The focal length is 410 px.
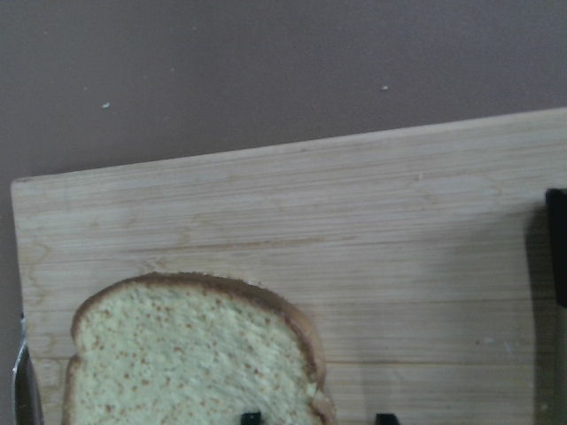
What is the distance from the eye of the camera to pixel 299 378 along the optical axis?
14.9 cm

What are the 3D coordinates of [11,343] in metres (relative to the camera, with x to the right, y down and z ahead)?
(-0.147, 0.071, 0.219)

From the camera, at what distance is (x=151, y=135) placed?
0.643ft

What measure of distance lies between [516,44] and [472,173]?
0.06m

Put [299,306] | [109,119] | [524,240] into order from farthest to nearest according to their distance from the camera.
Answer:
[109,119]
[299,306]
[524,240]

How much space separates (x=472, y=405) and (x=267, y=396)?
0.244 feet

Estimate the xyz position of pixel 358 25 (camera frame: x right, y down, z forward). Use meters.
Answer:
(0.031, -0.078, 0.172)

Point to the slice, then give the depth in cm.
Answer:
(187, 355), 15.9 cm

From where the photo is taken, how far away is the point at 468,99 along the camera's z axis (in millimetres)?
162

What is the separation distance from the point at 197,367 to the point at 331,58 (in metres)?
0.14

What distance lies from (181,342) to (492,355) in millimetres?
115

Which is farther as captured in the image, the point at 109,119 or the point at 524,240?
the point at 109,119

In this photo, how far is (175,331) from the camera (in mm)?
159

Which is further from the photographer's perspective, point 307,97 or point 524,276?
point 307,97

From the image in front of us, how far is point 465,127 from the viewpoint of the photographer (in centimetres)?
14.7

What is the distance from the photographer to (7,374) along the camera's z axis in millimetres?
220

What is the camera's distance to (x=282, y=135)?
0.18 m

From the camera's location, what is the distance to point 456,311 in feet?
0.49
